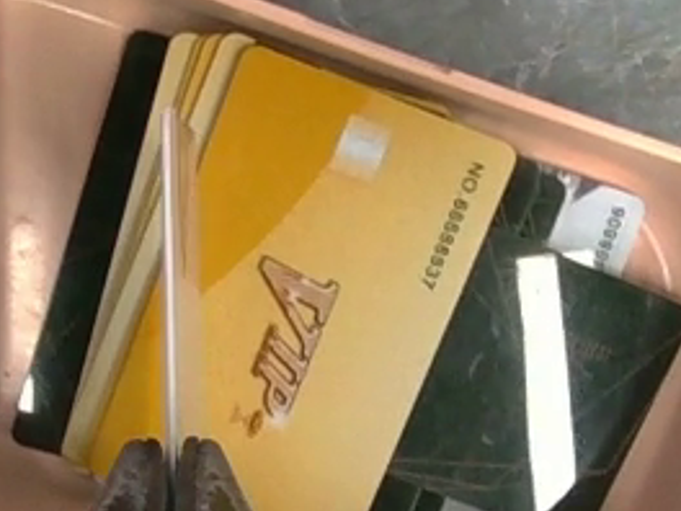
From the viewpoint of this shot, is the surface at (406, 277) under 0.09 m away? No.
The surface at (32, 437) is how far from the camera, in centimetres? 21.0 cm.
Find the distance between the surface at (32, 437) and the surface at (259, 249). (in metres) 0.058 m.
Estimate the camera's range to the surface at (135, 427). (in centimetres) 20.5 cm.
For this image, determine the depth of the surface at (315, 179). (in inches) 8.1 in.
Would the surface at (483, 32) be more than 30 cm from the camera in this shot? No.
